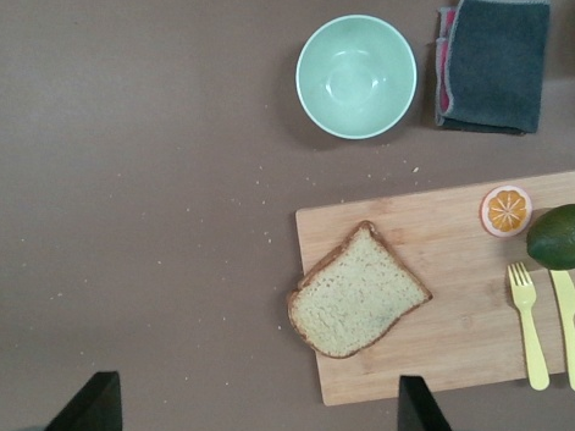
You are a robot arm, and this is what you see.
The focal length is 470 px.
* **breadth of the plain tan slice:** 14 cm
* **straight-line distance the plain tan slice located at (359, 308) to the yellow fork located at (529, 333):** 20 cm
